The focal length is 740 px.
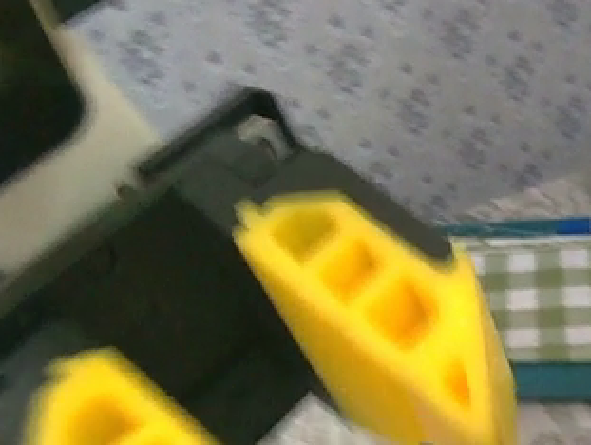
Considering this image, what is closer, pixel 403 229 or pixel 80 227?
pixel 403 229

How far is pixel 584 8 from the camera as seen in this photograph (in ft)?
2.437

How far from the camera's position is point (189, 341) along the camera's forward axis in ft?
0.529

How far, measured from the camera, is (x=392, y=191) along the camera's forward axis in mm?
809

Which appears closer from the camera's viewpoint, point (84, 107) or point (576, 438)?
point (84, 107)

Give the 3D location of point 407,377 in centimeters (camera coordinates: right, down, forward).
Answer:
(1.8, 2.4, 11.5)

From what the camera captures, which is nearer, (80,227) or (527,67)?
(80,227)

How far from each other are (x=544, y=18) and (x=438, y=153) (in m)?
0.173

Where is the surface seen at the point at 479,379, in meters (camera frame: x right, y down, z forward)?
(0.028, 0.024, 0.110)

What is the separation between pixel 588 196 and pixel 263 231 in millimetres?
666

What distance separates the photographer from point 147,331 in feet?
0.508

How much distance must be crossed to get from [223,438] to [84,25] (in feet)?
1.859

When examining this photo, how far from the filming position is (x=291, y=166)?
0.147 meters

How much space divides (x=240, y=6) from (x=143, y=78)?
10.7 centimetres

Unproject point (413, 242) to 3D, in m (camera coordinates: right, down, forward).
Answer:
(0.021, 0.004, 0.130)

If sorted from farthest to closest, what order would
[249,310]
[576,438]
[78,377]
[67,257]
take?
[576,438], [249,310], [67,257], [78,377]

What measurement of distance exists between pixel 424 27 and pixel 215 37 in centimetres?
19.6

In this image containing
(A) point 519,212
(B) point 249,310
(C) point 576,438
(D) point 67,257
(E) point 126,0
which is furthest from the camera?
(A) point 519,212

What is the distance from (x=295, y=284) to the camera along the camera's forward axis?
130mm

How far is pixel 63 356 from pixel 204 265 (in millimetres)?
36

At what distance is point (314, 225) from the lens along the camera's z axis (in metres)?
0.139

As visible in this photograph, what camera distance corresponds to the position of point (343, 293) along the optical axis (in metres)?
0.129

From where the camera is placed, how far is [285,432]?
23.20 inches
